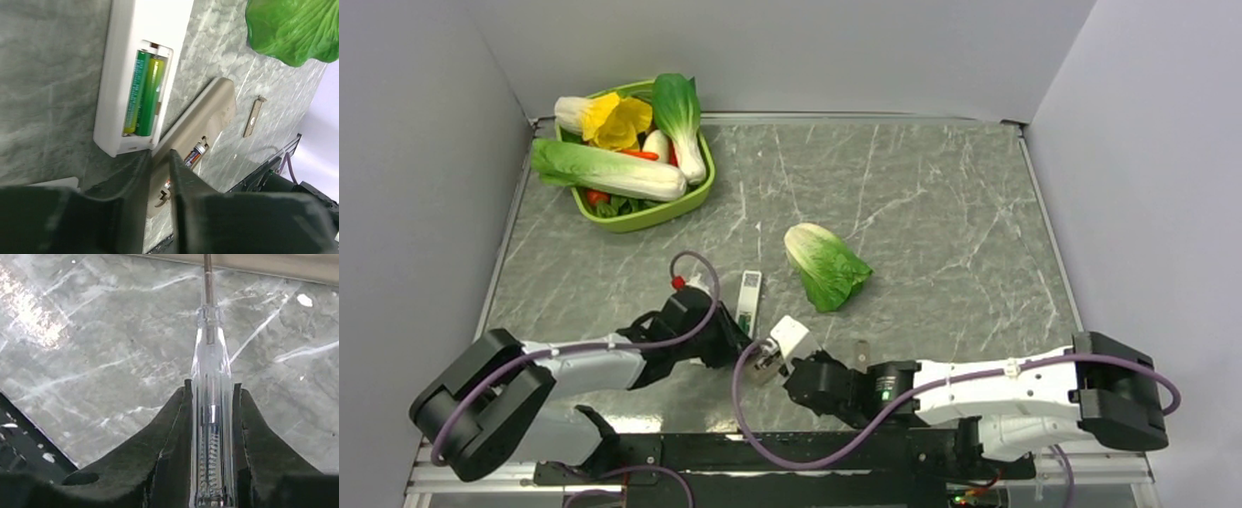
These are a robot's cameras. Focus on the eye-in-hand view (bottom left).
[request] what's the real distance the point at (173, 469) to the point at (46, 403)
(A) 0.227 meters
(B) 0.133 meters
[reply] B
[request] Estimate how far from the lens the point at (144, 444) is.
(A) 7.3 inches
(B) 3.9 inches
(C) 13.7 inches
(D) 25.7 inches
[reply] B
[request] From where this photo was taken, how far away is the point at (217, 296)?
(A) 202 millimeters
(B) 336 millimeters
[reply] A
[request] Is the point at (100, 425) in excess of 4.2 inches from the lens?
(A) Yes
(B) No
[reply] A
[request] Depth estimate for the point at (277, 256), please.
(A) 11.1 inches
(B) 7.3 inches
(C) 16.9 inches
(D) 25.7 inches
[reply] B
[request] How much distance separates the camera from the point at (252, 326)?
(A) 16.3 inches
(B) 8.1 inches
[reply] B
